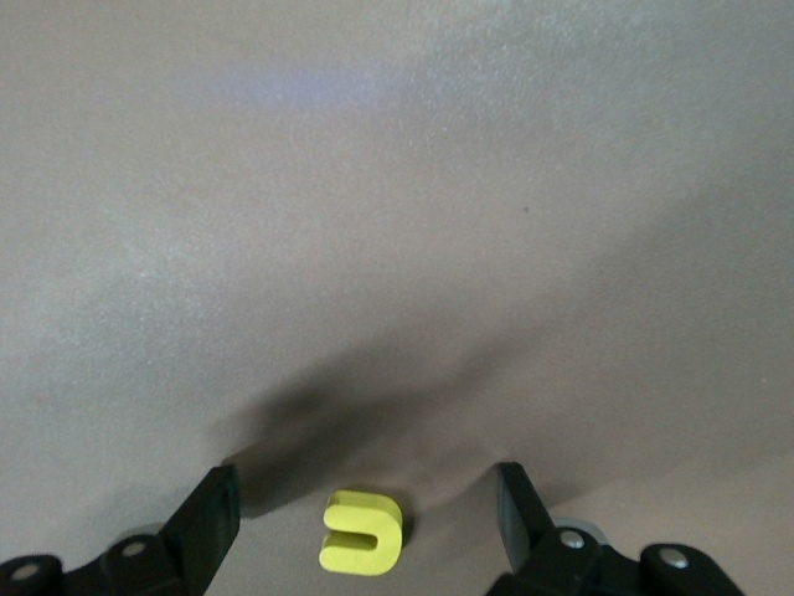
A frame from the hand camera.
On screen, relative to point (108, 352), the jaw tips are lower.
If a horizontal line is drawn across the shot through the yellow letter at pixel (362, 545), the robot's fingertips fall above it.
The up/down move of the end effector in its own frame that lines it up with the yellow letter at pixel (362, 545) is 1.3 centimeters down.
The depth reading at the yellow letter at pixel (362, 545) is 14.6 centimeters.
